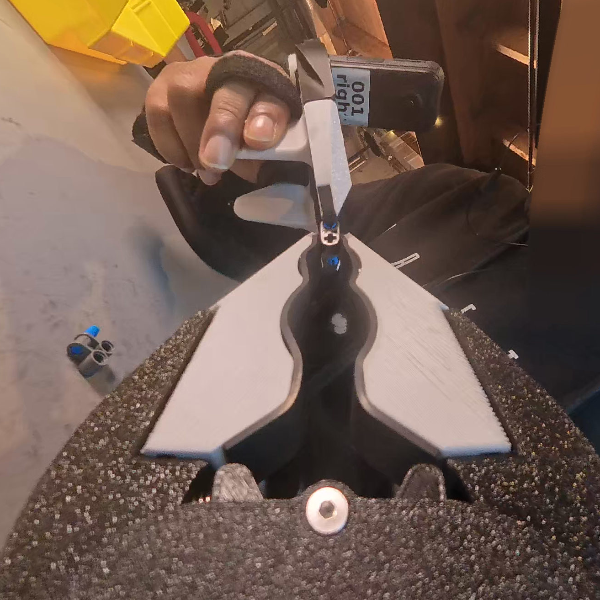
what's the real distance the small grey connector at pixel 329,239 to point 39,332
Report lengths in inches. Number only. Answer: 4.6
what's the real distance point 426,50 to point 44,357
Report lengths in inches. Number only. Answer: 189.3
what's the real distance point 514,62 to point 285,66
Report lengths in inches. Number only. Answer: 185.1
what's the real distance point 529,357 to point 108,432
Report lengths in inches. Number only. Answer: 11.5
I need to know if point 514,62 is closer than 300 inches to the camera. True or false? Answer: true
